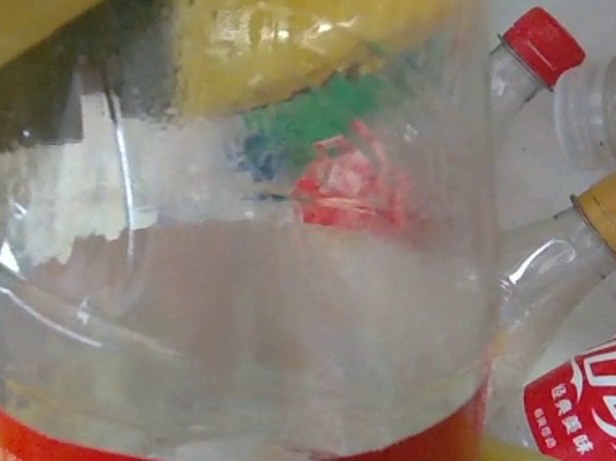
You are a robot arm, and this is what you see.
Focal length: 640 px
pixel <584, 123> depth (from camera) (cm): 23.3
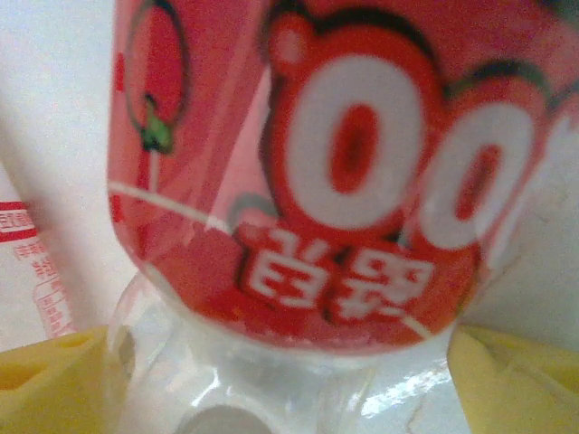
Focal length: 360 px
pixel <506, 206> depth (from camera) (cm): 7.9
